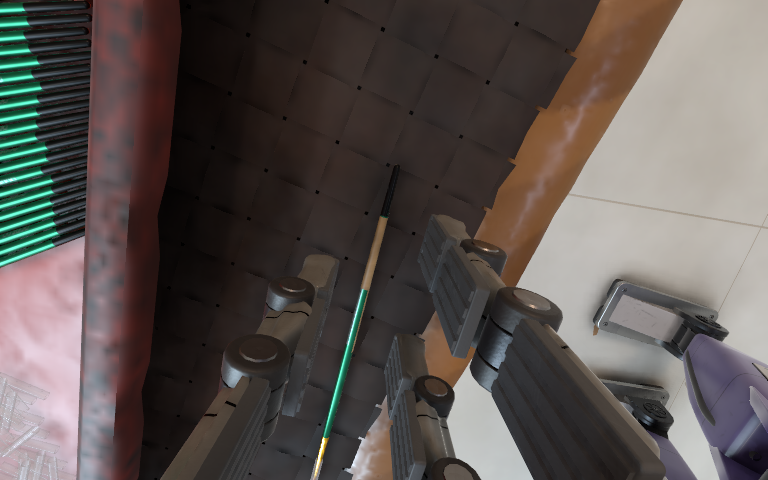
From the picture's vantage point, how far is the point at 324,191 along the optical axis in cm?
17.8

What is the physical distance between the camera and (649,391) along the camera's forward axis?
2.538ft

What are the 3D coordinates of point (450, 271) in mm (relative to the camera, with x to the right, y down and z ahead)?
(19, 9, 115)

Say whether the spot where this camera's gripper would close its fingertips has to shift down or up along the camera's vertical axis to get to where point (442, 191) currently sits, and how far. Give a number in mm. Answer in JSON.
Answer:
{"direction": "up", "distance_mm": 49}

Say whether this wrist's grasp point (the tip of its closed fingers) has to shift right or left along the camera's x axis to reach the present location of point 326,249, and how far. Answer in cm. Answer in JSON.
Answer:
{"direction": "left", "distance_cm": 2.2}

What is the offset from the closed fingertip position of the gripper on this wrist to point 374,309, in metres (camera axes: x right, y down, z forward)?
(0.000, 0.008, 0.052)

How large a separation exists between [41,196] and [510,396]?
19.6 centimetres

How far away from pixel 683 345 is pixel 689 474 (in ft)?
0.634

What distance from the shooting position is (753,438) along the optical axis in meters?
0.404

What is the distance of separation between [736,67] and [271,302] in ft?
2.675

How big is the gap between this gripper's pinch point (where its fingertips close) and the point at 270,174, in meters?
0.078

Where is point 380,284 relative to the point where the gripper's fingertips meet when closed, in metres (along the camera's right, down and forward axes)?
(0.003, -0.005, 0.048)

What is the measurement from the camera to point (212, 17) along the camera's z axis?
15.6 cm

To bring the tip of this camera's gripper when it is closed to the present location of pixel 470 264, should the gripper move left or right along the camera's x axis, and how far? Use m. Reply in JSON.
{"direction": "right", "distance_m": 0.028}

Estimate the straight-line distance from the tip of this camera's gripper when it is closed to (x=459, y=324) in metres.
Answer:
0.054

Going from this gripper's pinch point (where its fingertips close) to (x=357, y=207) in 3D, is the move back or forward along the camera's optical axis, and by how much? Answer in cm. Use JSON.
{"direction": "forward", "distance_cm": 3.6}

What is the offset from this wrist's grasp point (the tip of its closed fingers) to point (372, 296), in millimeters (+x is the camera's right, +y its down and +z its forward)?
(-1, 1, 49)

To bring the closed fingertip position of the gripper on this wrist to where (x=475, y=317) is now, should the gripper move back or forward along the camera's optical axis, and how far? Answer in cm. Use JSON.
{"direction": "back", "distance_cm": 5.0}

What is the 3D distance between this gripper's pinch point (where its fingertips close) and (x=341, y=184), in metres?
0.062

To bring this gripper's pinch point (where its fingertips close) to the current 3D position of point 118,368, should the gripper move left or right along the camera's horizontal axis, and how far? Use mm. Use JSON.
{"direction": "left", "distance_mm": 72}
